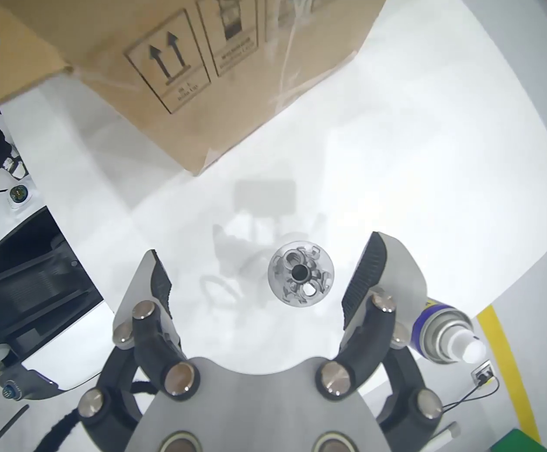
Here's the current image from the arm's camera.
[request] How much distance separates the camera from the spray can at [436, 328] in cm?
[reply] 14.7
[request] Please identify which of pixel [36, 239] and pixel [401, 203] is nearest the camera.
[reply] pixel [401, 203]
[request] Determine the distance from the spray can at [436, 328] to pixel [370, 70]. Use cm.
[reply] 27.7
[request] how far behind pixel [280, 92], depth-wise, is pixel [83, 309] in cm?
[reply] 31.3
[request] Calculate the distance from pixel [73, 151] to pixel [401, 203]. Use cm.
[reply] 39.6
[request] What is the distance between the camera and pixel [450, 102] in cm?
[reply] 24.6
